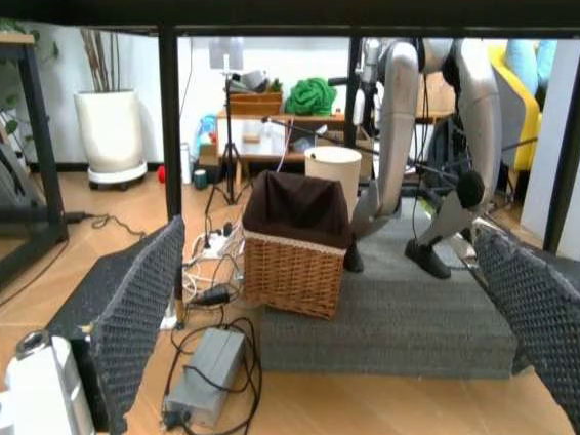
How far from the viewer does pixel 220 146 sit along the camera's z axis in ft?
7.61

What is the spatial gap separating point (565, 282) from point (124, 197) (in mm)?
2420

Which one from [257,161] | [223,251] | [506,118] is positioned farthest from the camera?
[257,161]

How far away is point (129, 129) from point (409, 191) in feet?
6.03

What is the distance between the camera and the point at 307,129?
2.28 m

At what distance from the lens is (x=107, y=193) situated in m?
2.25

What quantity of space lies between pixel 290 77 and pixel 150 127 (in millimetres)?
1122

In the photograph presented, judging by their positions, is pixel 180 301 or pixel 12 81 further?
pixel 12 81

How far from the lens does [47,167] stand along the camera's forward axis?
5.199ft

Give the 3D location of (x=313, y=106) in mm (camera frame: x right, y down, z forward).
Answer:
(158, -561, 2236)

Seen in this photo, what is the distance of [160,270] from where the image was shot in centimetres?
9.8

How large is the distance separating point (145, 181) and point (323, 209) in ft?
5.47

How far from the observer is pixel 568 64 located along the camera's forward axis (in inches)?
62.64

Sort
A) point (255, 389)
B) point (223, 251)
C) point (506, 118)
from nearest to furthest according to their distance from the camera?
point (255, 389)
point (223, 251)
point (506, 118)

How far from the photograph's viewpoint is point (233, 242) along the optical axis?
1626mm

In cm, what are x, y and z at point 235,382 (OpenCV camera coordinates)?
(-15.9, 36.0, 96.6)

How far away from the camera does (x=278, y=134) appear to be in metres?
2.27

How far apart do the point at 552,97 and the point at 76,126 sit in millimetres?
3115

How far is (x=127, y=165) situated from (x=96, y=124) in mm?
264

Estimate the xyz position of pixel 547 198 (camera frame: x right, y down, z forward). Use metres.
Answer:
(1.357, -0.074, 1.716)

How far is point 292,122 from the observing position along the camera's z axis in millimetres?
2239

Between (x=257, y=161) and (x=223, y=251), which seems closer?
(x=223, y=251)

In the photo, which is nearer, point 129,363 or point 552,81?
point 129,363
